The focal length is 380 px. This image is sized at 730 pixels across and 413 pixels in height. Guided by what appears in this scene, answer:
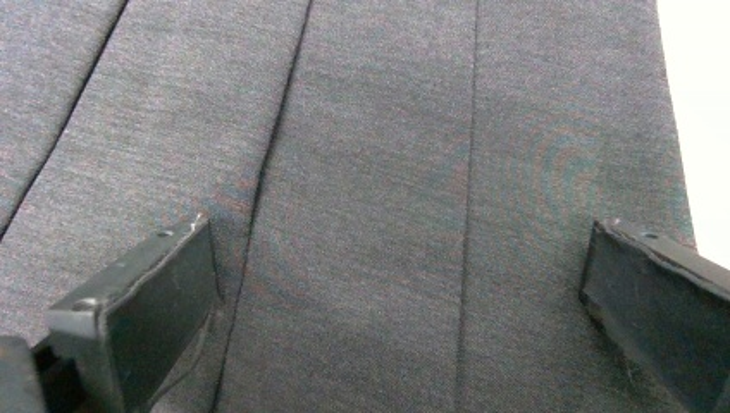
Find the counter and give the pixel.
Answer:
[701,85]

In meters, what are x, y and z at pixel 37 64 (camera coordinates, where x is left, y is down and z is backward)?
(0.089, -0.038, -0.101)

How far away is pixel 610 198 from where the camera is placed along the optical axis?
9.8cm

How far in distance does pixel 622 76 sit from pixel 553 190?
47mm

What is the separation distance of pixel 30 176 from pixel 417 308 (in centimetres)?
10.1

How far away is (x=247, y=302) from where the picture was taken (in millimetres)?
87

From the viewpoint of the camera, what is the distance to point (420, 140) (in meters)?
0.100

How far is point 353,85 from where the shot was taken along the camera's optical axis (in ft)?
0.349

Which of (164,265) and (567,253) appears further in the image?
(567,253)

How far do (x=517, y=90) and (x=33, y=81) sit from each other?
13.4cm

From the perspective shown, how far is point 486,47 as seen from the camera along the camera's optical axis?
0.387 ft

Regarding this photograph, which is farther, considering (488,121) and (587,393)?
(488,121)

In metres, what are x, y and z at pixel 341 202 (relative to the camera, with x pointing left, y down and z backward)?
(0.006, -0.001, -0.095)

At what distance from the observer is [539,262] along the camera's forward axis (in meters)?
0.092

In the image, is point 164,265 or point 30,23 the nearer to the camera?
point 164,265

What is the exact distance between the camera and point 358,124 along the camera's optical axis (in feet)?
0.333

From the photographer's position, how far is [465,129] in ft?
0.337

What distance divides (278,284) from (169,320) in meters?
0.026
